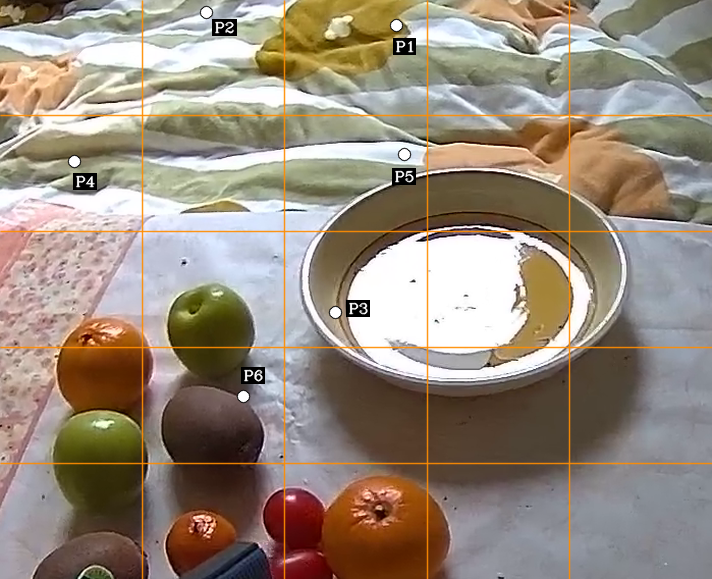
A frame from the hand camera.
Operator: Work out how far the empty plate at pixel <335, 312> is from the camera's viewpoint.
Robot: About 467 millimeters.
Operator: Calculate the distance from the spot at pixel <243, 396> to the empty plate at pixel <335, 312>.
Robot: About 76 millimeters.
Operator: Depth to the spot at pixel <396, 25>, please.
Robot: About 1081 millimeters.
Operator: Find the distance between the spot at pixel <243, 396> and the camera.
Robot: About 446 millimeters.
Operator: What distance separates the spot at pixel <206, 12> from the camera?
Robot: About 1305 millimeters.
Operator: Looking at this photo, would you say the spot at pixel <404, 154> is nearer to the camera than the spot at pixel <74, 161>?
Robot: Yes.
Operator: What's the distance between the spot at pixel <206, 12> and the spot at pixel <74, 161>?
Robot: About 417 millimeters.
